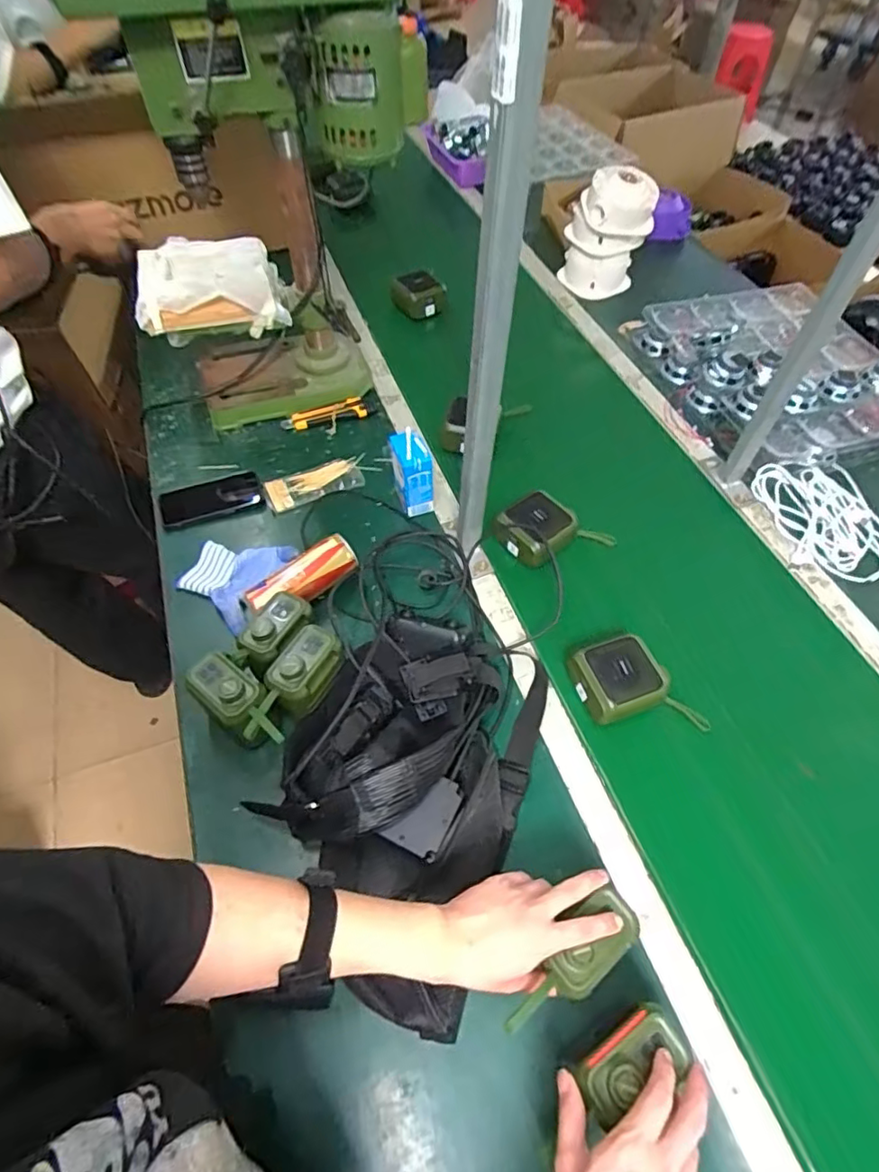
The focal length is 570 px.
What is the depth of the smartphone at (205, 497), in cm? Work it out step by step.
Edge pixels: (160, 513), (262, 488)
Actual size across the view ≈ 16.2 cm
Size in the image = sqrt((262 - 160)^2 + (513 - 488)^2) = 105 px
Distance = focal length * actual size / size in the image = 570 * 16.2 / 105 = 87.9 cm
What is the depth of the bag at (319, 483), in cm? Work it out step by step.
Edge pixels: (266, 501), (362, 470)
Actual size across the view ≈ 15.7 cm
Size in the image = sqrt((362 - 266)^2 + (501 - 470)^2) = 101 px
Distance = focal length * actual size / size in the image = 570 * 15.7 / 101 = 88.6 cm
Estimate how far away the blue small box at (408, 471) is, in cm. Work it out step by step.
Edge pixels: (406, 427), (421, 515)
Actual size across the view ≈ 13.0 cm
Size in the image = sqrt((421 - 406)^2 + (515 - 427)^2) = 89 px
Distance = focal length * actual size / size in the image = 570 * 13.0 / 89 = 83.3 cm
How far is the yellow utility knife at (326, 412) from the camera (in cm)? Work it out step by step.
Edge pixels: (283, 426), (368, 405)
Actual size across the view ≈ 15.1 cm
Size in the image = sqrt((368 - 283)^2 + (426 - 405)^2) = 88 px
Distance = focal length * actual size / size in the image = 570 * 15.1 / 88 = 97.8 cm
